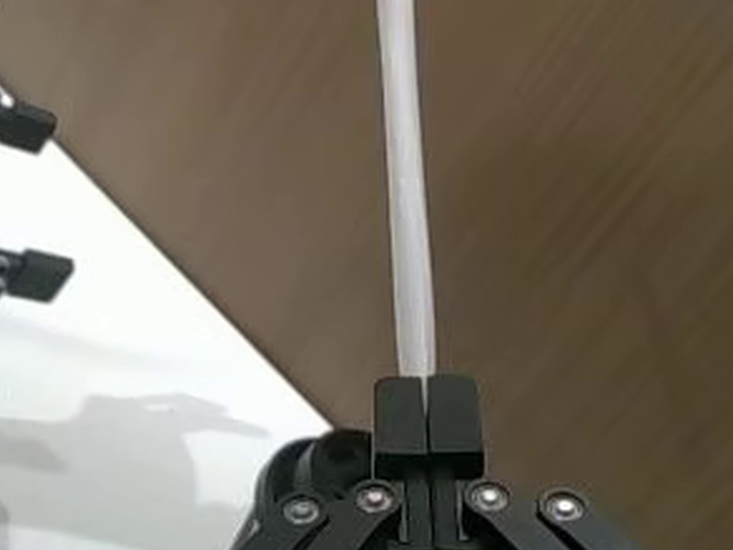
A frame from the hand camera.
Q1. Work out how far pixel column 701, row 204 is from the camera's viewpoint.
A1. Approximately 0.48 metres.

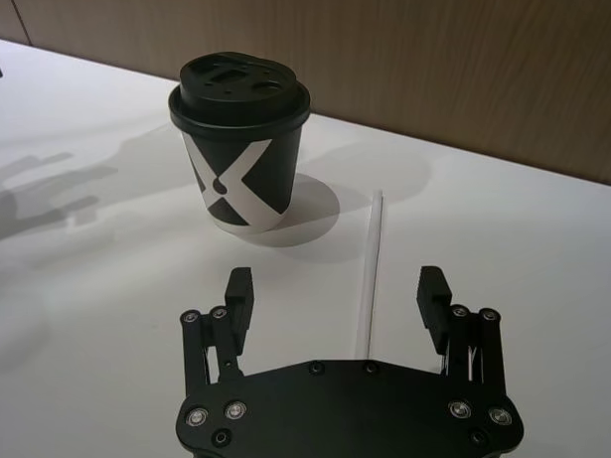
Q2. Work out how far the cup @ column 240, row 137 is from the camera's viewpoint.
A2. Approximately 0.23 metres.

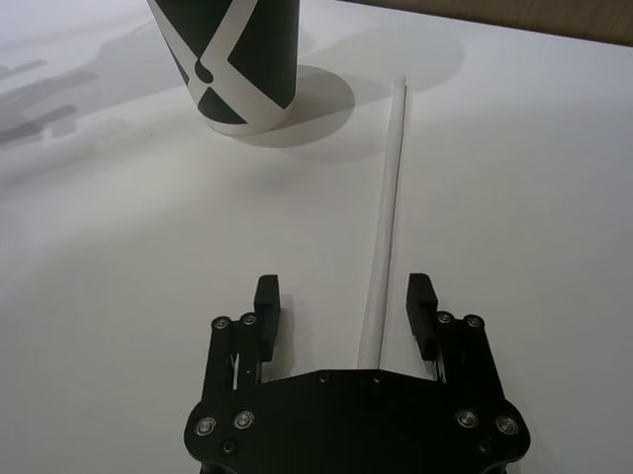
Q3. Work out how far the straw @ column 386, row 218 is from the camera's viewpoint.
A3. Approximately 0.21 metres.

